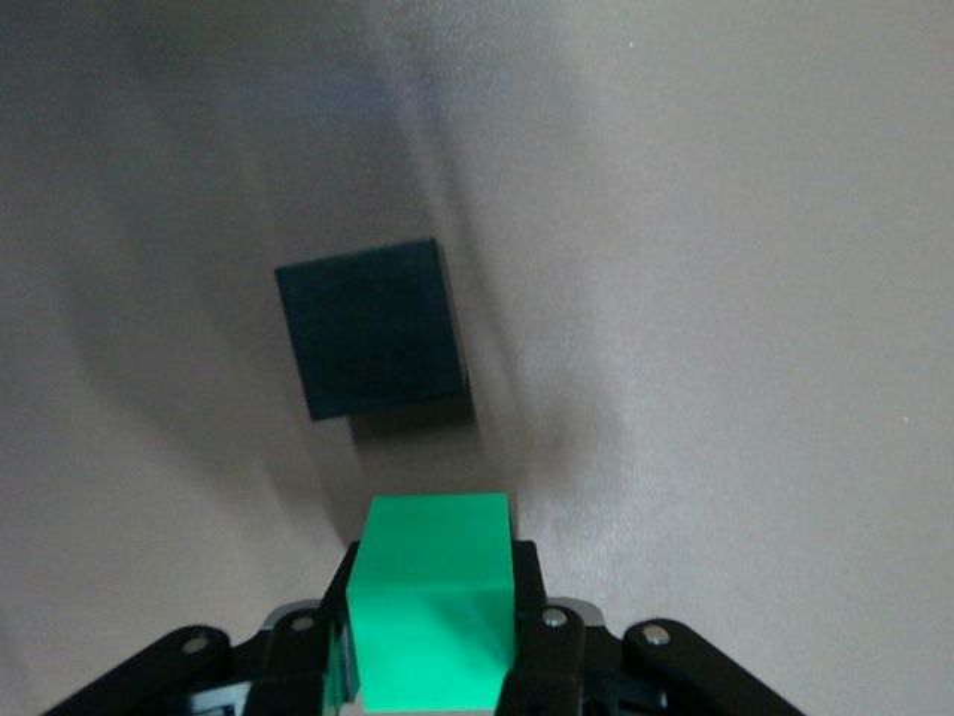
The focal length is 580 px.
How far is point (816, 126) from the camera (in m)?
0.149
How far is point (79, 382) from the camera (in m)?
0.159
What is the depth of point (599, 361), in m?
0.158
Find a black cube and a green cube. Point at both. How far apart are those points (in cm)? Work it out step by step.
Black cube: pixel (373, 328), depth: about 11.4 cm
Green cube: pixel (433, 597), depth: about 12.0 cm
Gap in the image plane: about 5.7 cm
Depth gap = 12.0 - 11.4 = 0.6 cm
Distance = sqrt(gap in the image plane^2 + depth gap^2) = sqrt(5.7^2 + 0.6^2) = 5.7 cm
